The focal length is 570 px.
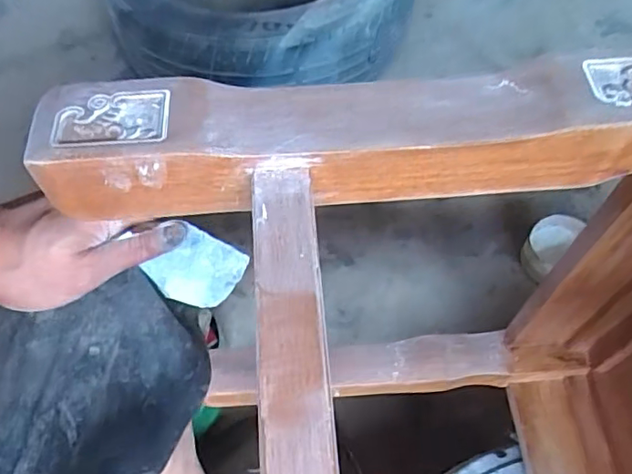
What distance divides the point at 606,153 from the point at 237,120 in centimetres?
16.8

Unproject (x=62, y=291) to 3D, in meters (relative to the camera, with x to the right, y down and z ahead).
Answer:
(-0.146, 0.031, 0.326)

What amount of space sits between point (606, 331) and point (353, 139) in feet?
1.323

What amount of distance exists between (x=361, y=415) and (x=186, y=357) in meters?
0.389

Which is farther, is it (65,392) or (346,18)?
(346,18)

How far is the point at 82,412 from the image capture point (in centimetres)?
34.0

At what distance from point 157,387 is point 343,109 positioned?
0.262m

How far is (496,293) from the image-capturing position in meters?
0.858

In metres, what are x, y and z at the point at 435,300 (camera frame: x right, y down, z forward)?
(0.179, 0.095, 0.865)

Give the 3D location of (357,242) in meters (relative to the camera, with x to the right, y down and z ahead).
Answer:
(0.064, 0.009, 0.895)

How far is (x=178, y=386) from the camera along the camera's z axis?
1.408 ft

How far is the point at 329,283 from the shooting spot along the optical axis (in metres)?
0.880

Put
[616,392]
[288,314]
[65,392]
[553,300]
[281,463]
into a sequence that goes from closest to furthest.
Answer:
[281,463]
[288,314]
[65,392]
[553,300]
[616,392]

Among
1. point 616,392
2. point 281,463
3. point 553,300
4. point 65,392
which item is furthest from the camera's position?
point 616,392

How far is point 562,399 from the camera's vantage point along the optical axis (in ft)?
1.954

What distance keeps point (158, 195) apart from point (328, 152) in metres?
0.083

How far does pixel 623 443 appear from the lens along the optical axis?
539 millimetres

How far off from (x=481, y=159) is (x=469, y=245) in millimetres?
638

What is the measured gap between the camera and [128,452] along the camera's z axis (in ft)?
1.351

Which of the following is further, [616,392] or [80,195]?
[616,392]

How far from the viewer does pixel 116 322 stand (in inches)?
14.39

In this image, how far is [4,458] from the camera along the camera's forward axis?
30.8cm

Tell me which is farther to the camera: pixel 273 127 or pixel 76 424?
pixel 76 424
